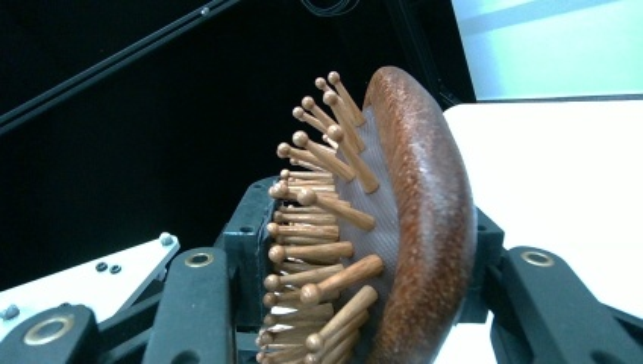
How far into the scene is the spot at pixel column 439, row 44, counting from the camera? Round it.
~1.3 meters
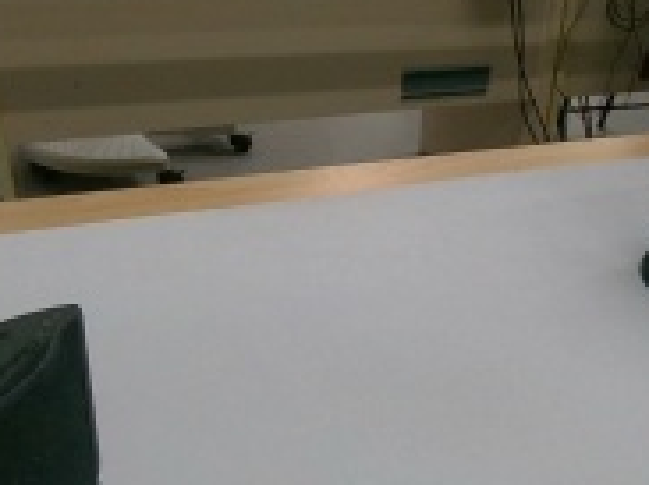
How far into the scene is the spot at pixel column 51, row 47, counting from the camera? Round it.
~1.3 meters
